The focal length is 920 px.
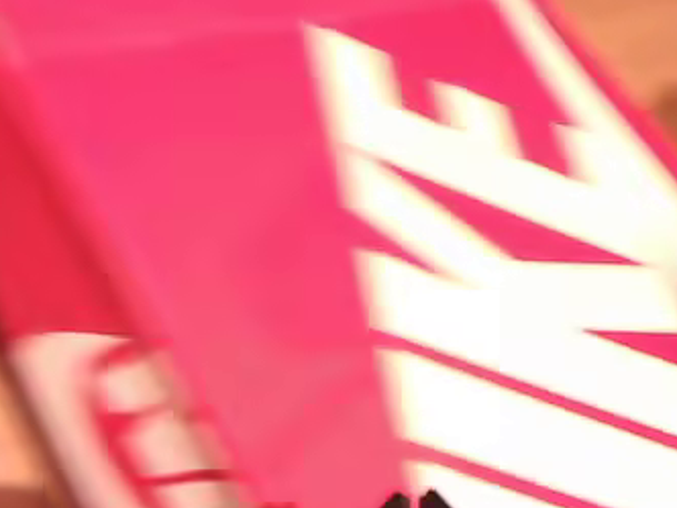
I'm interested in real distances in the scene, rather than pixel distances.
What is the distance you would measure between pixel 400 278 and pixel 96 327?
0.081 metres

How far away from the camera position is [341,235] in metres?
0.253

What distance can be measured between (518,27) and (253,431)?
19.6 centimetres

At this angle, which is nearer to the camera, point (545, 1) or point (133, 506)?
point (133, 506)

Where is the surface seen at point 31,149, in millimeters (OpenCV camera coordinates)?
(-78, -26, 245)

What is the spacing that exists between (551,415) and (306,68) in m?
0.127

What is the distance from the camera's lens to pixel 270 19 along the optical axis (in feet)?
0.956

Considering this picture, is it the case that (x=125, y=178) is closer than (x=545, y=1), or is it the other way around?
(x=125, y=178)

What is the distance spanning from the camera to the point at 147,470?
0.241 m

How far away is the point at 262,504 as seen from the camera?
201mm

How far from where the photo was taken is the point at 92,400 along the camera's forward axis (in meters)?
0.257

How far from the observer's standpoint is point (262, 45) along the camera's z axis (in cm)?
28.4

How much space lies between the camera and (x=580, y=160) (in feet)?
1.009

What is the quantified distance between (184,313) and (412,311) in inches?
2.41

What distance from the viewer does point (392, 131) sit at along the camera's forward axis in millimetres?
283

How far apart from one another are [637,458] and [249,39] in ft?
0.540

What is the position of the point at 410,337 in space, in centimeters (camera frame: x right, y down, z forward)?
(1.9, 2.2, 24.0)

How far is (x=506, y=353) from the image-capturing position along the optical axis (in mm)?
247

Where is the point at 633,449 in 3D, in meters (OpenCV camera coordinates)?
(0.079, 0.053, 0.242)

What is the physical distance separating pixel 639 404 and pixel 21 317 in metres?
0.183
